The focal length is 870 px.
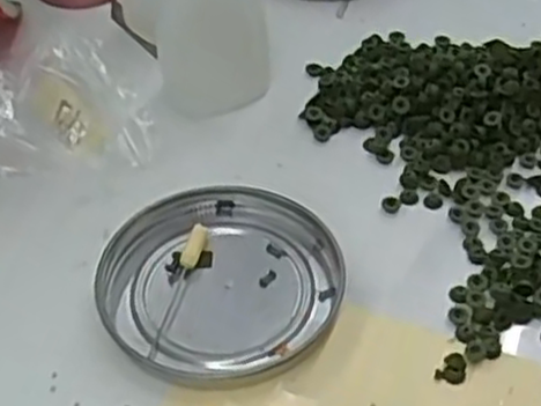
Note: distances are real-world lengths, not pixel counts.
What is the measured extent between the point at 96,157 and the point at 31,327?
0.256ft

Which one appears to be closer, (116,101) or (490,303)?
(490,303)

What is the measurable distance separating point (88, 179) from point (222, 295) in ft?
0.245

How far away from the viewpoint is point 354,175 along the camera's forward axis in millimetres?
337

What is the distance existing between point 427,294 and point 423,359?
0.026m

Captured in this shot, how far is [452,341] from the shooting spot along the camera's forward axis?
28.1 cm

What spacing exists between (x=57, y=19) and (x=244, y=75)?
10.1 cm

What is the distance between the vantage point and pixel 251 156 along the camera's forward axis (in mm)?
344

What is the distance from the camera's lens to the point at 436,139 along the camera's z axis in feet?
1.111

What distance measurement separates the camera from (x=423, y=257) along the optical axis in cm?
30.7

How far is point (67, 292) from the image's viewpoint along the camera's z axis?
30.0cm

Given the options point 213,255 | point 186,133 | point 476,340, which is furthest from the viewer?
point 186,133

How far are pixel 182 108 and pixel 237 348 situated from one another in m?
0.117

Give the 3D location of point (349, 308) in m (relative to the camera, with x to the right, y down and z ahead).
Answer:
(0.027, 0.036, 0.293)

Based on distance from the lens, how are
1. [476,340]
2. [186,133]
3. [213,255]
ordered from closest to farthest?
[476,340], [213,255], [186,133]

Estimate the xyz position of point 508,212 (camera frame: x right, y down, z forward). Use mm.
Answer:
(89, 3, 318)

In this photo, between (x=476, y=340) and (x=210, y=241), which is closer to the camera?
(x=476, y=340)

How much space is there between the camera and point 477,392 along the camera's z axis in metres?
0.269

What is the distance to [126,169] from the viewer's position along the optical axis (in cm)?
33.8

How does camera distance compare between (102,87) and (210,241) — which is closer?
(210,241)

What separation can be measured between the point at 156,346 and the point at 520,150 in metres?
0.163

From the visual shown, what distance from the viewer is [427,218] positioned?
0.320m

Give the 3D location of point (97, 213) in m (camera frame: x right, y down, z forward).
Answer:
(-0.062, 0.004, 0.323)
